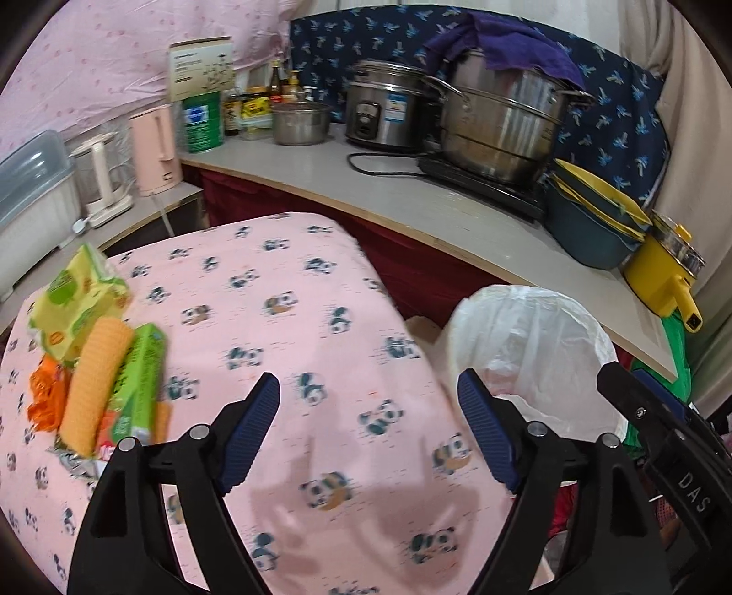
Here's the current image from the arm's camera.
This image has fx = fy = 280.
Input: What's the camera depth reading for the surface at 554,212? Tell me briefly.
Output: 433 millimeters from the camera.
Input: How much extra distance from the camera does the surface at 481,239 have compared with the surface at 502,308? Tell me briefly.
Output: 65 millimeters farther.
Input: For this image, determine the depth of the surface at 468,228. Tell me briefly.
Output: The surface at 468,228 sits about 418 millimeters away.
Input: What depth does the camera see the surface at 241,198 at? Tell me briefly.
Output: Looks like 625 millimeters.
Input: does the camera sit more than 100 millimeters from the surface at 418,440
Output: yes
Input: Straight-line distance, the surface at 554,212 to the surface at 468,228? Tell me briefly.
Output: ~202 millimeters
